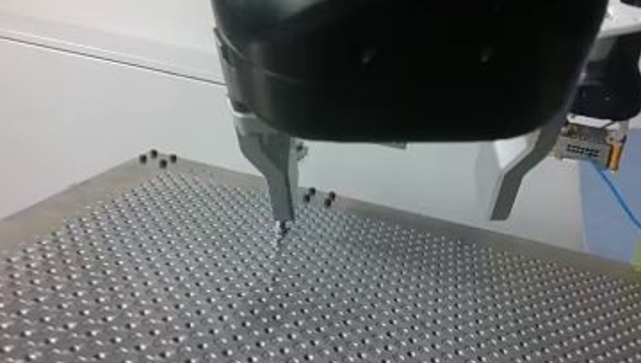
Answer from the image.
Identify the one closer to the camera: point (x=219, y=129) or point (x=446, y=230).
Answer:
point (x=446, y=230)
Does point (x=0, y=134) appear deeper in the image than point (x=394, y=314)?
Answer:
Yes
please estimate depth for point (x=36, y=48)
Measure in cm. Just the number.
Answer:
133
